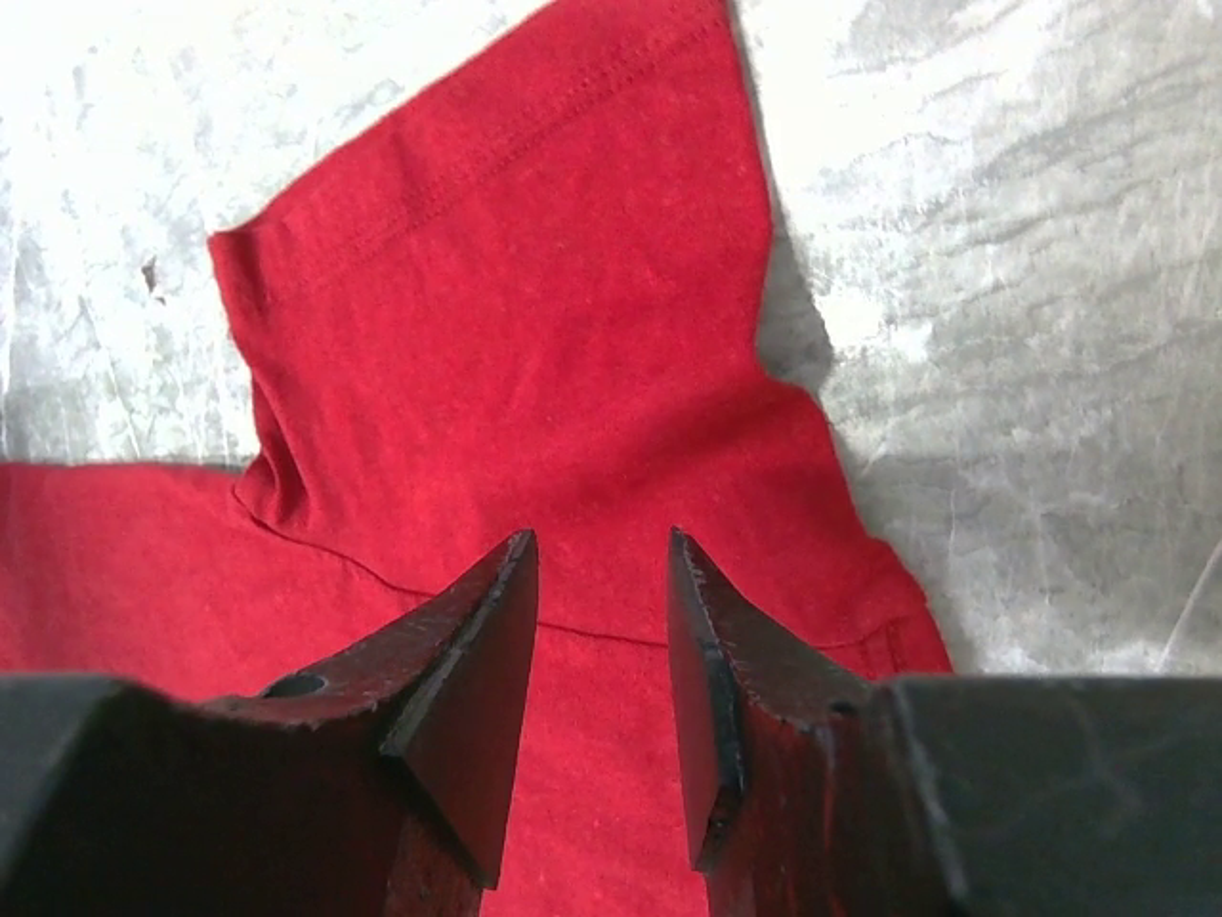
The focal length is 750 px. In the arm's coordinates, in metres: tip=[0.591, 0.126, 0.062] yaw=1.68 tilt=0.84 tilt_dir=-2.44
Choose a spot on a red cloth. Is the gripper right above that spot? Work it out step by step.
Red cloth: at (493, 310)
Going straight down, the gripper lands at: (690, 503)
Error right in the picture ≈ -0.058 m
Error up in the picture ≈ 0.045 m
Picture right, in the arm's axes = (cos(yaw), sin(yaw)) = (cos(1.68), sin(1.68)) = (-0.109, 0.994)
Picture up, in the arm's axes = (-sin(yaw), cos(yaw)) = (-0.994, -0.109)
Move = error right * picture right + error up * picture up = -0.058 * (-0.109, 0.994) + 0.045 * (-0.994, -0.109) = (-0.038, -0.063) m
New position = tip + move = (0.591, 0.126) + (-0.038, -0.063) = (0.553, 0.063) m
Length of the move = sqrt((-0.038)^2 + (-0.063)^2) = 0.074 m
Lined up (within 0.02 m)? 0.074 >= 0.02, so no
